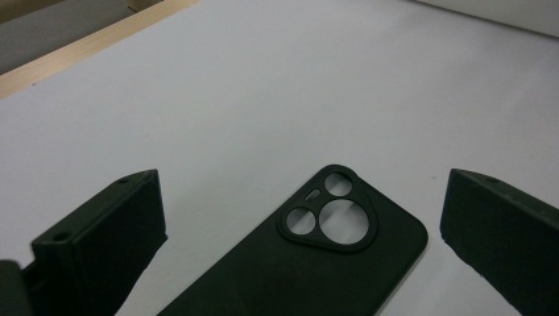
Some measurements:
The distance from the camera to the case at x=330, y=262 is 6.4 inches.
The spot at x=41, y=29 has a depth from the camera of 69.4 inches.
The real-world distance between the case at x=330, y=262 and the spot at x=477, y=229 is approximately 3.8 inches.
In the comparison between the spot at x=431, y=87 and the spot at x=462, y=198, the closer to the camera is the spot at x=462, y=198.
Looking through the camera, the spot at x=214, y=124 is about 9.4 inches away.
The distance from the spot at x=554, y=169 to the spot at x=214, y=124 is 9.8 inches.
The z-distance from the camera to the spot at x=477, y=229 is 3.1 inches.
